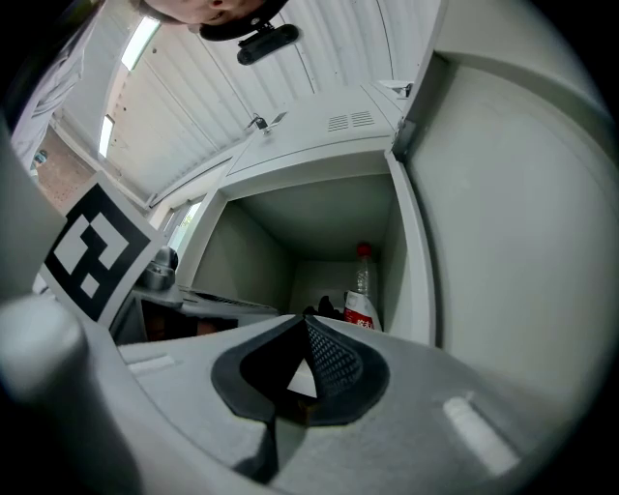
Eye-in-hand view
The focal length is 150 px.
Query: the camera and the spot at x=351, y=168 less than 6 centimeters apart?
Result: Nope
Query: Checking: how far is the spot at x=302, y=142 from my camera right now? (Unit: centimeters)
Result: 17.8 centimeters
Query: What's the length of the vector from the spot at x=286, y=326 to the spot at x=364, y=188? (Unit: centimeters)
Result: 20.5 centimeters
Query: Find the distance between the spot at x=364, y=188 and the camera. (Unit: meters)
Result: 0.203 meters
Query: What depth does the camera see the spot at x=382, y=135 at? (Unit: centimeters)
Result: 13.1 centimeters
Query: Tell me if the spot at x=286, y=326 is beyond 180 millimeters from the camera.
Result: Nope
